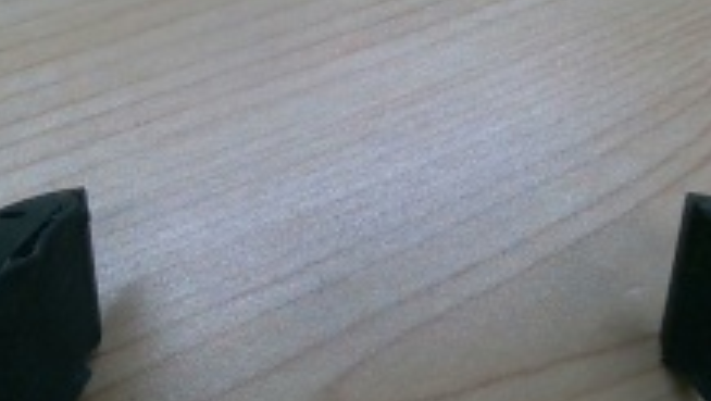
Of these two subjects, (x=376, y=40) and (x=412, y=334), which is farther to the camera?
(x=376, y=40)

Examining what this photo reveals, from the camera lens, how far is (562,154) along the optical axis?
0.118 meters

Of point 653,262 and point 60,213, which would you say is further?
point 653,262

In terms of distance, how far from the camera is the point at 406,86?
12.2 cm

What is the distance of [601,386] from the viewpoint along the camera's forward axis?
10.1 cm

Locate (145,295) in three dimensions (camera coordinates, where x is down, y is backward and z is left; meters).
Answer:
(0.014, -0.103, 0.031)

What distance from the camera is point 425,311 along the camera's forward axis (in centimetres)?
10.4

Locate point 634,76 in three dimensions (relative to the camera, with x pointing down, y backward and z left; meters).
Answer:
(-0.022, -0.126, -0.048)

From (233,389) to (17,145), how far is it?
0.179ft

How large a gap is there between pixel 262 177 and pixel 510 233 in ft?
0.130

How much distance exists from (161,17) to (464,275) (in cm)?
7.1

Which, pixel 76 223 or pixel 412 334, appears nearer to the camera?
pixel 76 223

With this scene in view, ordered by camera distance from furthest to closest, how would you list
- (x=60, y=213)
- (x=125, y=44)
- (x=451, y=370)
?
(x=125, y=44) → (x=451, y=370) → (x=60, y=213)

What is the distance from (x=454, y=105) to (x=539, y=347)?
1.66 inches

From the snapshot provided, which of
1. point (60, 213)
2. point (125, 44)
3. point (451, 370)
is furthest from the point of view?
point (125, 44)

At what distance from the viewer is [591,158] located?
0.386 ft

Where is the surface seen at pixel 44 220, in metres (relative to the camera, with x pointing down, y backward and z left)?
(0.002, -0.077, 0.035)

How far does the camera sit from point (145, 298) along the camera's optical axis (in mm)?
103

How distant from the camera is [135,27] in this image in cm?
12.5

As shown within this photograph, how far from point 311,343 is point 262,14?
6.2 cm

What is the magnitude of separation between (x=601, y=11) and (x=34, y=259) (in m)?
0.107

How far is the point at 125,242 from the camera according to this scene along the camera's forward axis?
10.7cm

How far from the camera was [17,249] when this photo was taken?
0.234 ft
